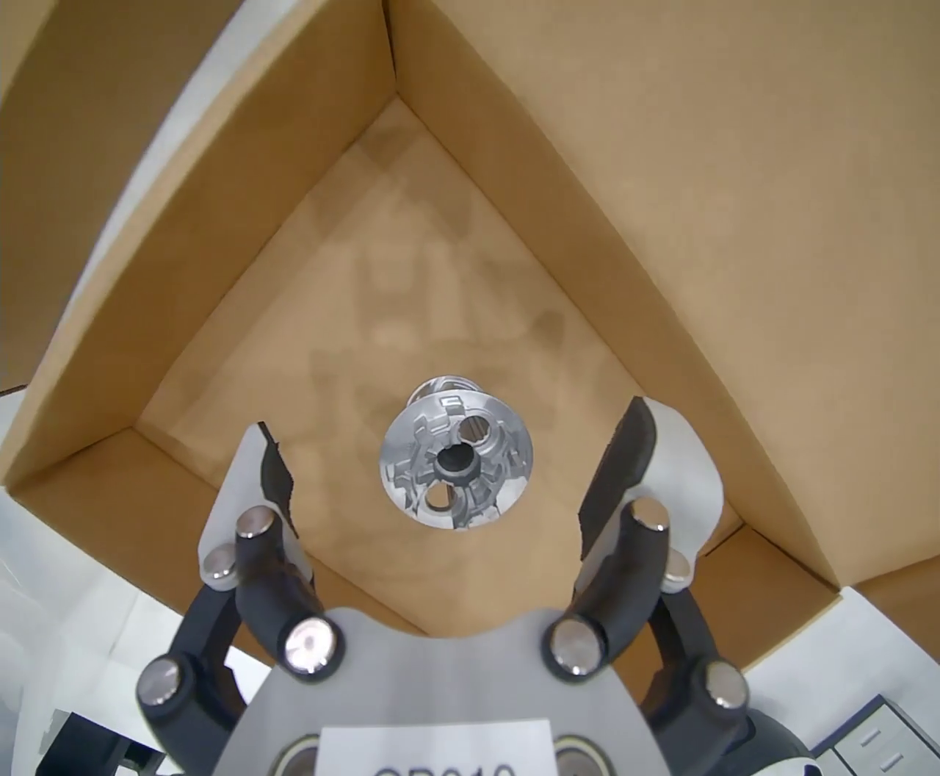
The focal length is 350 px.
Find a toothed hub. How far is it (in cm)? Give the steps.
Location: (455, 464)
Edges: (396, 419), (516, 499)
Apparent size = √((516 - 396)² + (499 - 419)²) = 144 px
Real size ≈ 5.5 cm
Depth = focal length × real size / apparent size = 350 × 5.5 / 144 = 13.4 cm
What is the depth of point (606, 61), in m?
0.078
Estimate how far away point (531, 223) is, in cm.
14.1
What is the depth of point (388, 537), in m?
0.206
